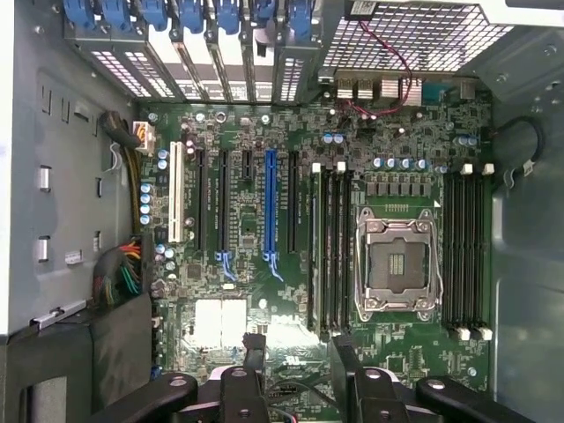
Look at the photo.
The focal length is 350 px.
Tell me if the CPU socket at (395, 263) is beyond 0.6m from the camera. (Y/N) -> N
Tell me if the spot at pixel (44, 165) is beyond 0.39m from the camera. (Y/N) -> N
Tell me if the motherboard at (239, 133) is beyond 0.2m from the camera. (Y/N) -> Y
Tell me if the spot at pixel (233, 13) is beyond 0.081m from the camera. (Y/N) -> Y
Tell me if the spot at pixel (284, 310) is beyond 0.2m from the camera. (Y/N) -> Y
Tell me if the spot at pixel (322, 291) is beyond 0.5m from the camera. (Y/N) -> N
